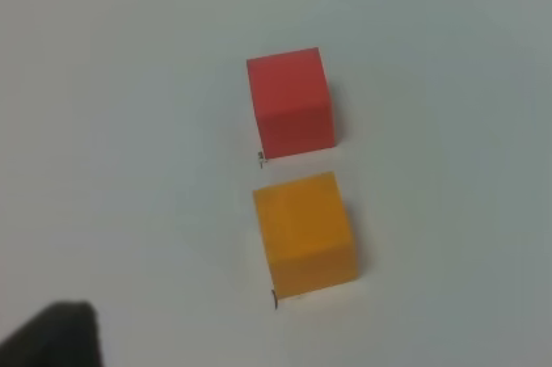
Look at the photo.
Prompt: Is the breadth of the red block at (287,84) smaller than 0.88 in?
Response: No

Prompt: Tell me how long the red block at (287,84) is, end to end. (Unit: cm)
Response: 5.6

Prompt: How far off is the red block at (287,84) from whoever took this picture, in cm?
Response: 42.4

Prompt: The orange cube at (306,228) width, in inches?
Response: 1.6

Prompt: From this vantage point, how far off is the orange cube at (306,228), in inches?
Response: 14.7

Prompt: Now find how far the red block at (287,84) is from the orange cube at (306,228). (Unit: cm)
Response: 8.8

